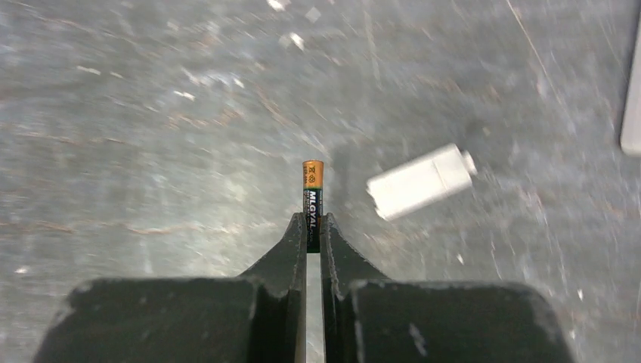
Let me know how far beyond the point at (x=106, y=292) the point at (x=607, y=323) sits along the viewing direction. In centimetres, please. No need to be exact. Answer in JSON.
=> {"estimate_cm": 16}
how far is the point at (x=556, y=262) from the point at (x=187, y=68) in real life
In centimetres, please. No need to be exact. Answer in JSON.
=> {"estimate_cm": 25}
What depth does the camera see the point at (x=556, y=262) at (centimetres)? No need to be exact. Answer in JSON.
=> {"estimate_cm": 19}
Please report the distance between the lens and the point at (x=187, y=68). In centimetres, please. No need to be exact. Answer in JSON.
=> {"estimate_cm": 19}
